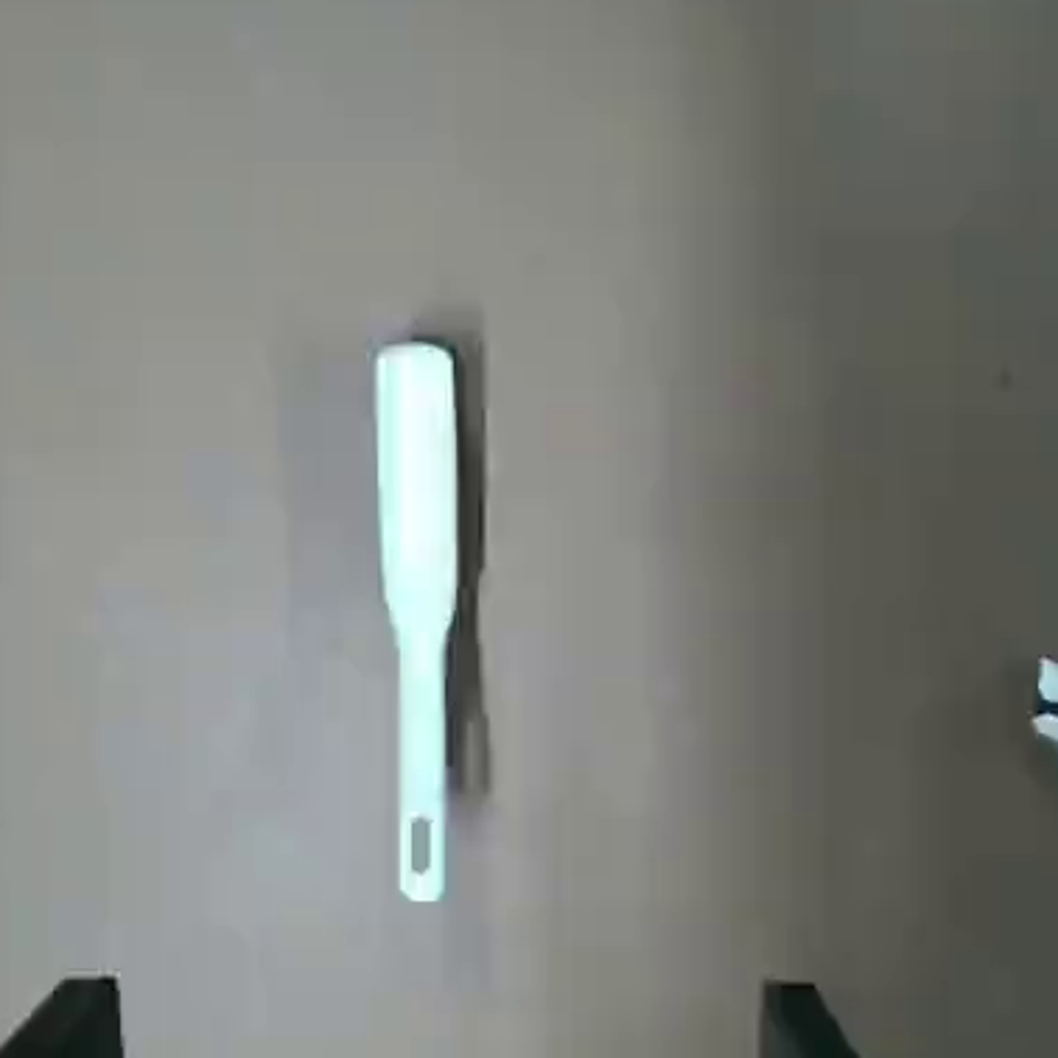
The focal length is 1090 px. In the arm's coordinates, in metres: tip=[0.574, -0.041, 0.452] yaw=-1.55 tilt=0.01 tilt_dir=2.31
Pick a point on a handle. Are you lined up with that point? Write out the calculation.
Handle: at (424, 667)
Where the gripper would land: (511, 631)
Offset right in the image ≈ -0.046 m
Offset up in the image ≈ -0.018 m
Image right, in the arm's axes = (cos(yaw), sin(yaw)) = (cos(-1.55), sin(-1.55)) = (0.021, -1.000)
Image up, in the arm's axes = (-sin(yaw), cos(yaw)) = (1.000, 0.021)
Move = offset right * image right + offset up * image up = -0.046 * (0.021, -1.000) + (-0.018) * (1.000, 0.021) = (-0.019, 0.046) m
Goal = tip + move = (0.574, -0.041) + (-0.019, 0.046) = (0.555, 0.005) m
Distance to move = sqrt((-0.019)^2 + 0.046^2) = 0.050 m
Lined up (within 0.02 m)? 0.050 >= 0.02, so no
